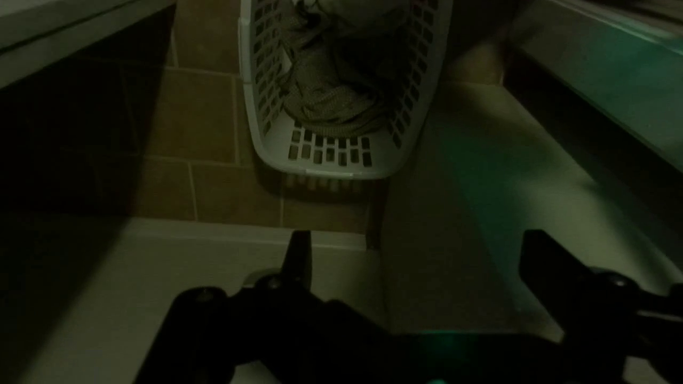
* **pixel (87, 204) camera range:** 137.4 cm
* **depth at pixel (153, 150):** 125.7 cm
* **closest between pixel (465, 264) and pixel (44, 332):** pixel (465, 264)
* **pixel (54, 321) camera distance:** 108.5 cm
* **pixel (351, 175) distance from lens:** 104.1 cm
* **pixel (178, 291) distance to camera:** 120.7 cm
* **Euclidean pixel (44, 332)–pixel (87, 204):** 47.5 cm
